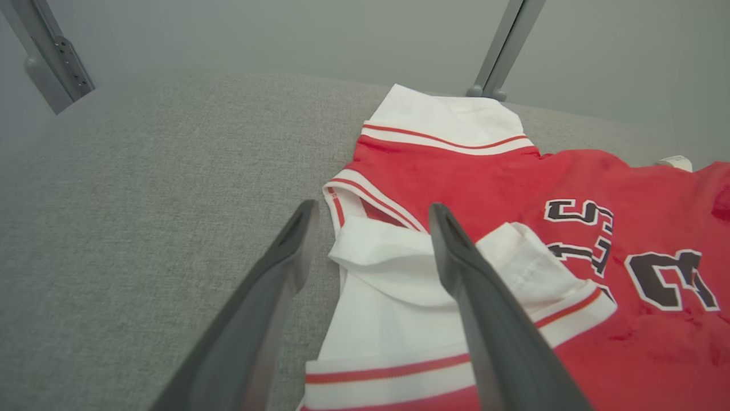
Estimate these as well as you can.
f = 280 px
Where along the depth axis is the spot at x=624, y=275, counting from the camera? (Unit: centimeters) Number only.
17.9
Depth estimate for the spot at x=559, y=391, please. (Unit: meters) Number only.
0.049
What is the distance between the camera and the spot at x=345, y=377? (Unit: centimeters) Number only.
11.3
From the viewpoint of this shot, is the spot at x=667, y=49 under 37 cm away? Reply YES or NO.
NO
